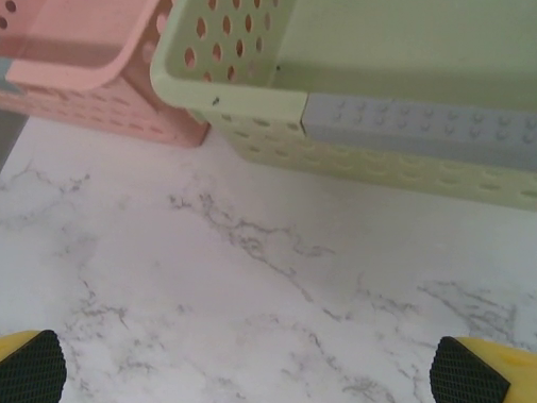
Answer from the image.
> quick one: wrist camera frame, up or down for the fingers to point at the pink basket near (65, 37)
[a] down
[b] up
[b] up
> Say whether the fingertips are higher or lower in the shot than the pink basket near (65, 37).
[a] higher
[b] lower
[b] lower
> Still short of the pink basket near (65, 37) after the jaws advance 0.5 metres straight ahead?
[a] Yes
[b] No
[b] No
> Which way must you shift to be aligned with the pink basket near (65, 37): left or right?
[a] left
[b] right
[a] left
